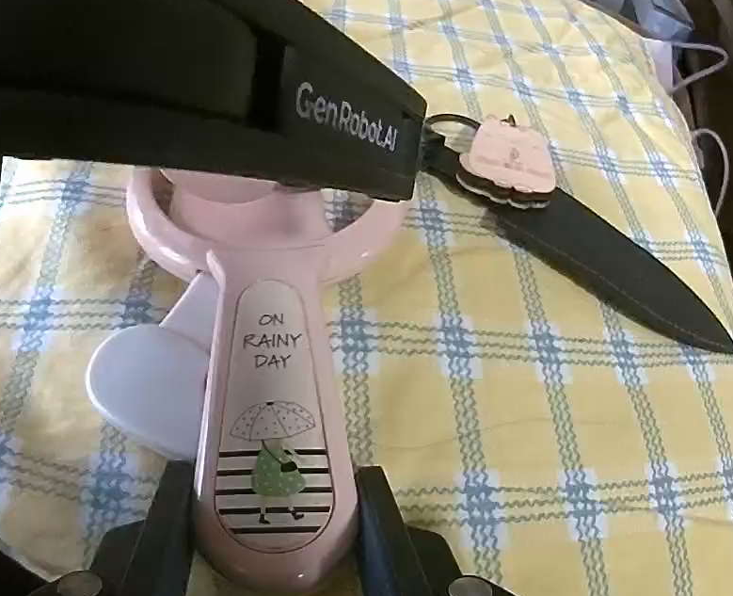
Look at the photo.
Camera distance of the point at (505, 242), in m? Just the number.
0.185
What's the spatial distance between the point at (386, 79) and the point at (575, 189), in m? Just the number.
0.155
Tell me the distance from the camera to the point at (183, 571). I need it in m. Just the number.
0.090
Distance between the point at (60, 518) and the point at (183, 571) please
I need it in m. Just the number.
0.038
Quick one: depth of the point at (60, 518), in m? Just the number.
0.107
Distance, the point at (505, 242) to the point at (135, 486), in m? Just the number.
0.133
